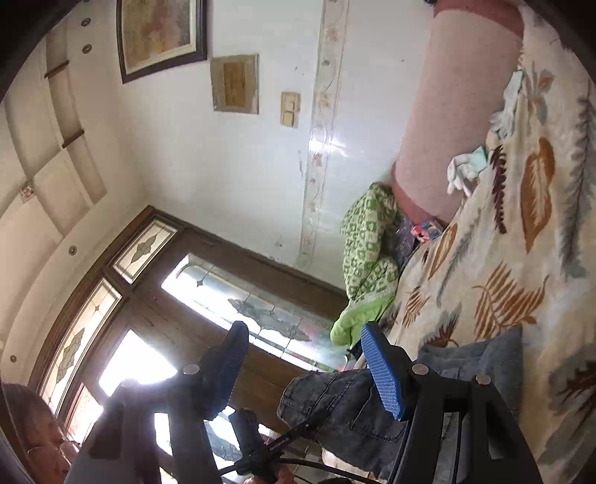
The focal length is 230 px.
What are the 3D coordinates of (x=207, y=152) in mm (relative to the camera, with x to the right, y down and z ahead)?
(-584, -680, 1204)

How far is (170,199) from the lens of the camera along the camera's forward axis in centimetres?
174.3

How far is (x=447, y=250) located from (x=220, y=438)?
4.528 ft

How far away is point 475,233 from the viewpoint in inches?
14.36

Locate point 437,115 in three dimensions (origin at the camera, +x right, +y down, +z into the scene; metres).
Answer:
(0.348, -0.378, 0.423)

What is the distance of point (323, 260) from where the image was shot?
1.534 meters

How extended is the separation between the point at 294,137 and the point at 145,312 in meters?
1.426

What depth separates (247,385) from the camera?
112.6 cm

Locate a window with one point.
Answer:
[149,335]

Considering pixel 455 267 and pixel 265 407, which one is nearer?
pixel 455 267

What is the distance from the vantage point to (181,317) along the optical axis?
1.299 metres

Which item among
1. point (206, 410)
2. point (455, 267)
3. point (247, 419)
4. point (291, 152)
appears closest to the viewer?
point (206, 410)

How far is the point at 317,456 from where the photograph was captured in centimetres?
93.4

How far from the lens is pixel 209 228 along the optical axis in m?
1.791

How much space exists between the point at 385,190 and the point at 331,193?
37.2 centimetres

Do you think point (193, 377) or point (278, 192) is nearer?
point (193, 377)

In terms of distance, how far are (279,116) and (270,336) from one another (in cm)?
120.1

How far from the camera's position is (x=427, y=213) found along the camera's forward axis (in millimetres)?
612
